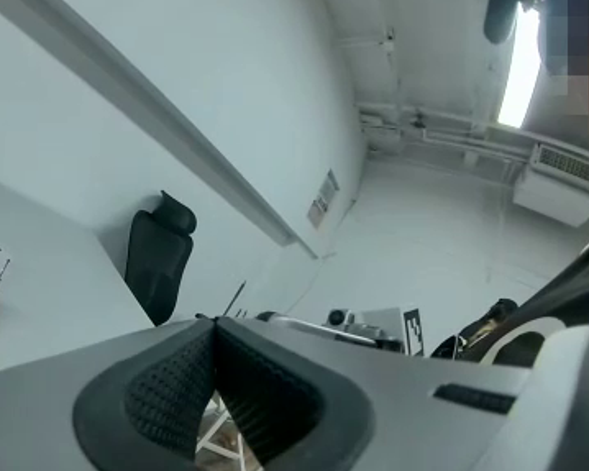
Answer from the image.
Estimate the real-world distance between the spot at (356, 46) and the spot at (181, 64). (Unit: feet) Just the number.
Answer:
5.4
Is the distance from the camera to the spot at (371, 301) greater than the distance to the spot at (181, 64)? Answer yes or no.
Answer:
yes
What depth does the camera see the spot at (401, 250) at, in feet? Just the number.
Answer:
9.3
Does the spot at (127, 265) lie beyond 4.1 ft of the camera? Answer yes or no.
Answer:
no
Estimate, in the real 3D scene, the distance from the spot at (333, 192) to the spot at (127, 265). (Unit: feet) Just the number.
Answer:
7.2
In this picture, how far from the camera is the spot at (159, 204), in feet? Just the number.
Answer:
3.5
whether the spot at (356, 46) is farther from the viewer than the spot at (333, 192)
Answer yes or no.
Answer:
no
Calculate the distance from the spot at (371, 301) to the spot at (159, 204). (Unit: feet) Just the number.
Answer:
7.8
